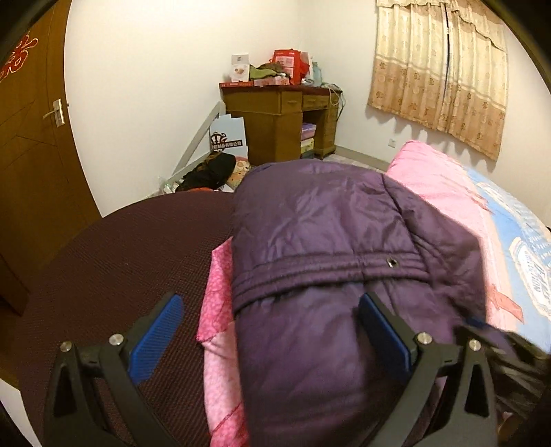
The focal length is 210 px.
1. Work out how far the pink quilt at (x=437, y=185) is from the camera's viewpoint. (in centimetres)
Somewhere near 50.2cm.
2. I want to know how far the spot at pixel (x=427, y=284) is from the spot at pixel (x=157, y=172). (in centimetres)
About 145.2cm, straight-line.
3. Ranking the folded purple padded jacket at (x=327, y=248) and the wooden desk at (x=282, y=120) by distance from the camera, which comes out farther?
The more distant is the wooden desk.
4. Which is nearer to the camera, would you say: the spot at pixel (x=186, y=298) or the spot at pixel (x=386, y=364)?
Closer: the spot at pixel (x=386, y=364)
5. Does the gap between the lens and the spot at pixel (x=157, y=172) exceed 200cm?
no
6. Does the spot at pixel (x=349, y=191) appear closer to the camera than the spot at pixel (x=427, y=284) in this picture?
no
7. depth from camera for the spot at pixel (x=338, y=407)
(in centimetres)
I'd estimate 7.3cm.
